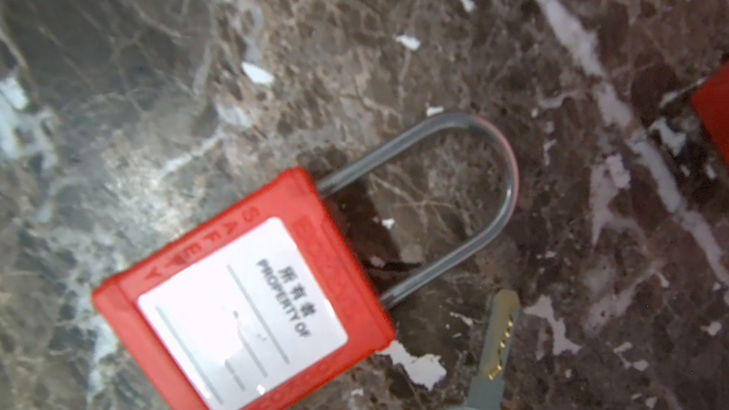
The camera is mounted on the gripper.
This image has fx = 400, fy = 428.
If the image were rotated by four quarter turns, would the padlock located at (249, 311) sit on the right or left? Left.
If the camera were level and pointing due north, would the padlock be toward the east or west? West.
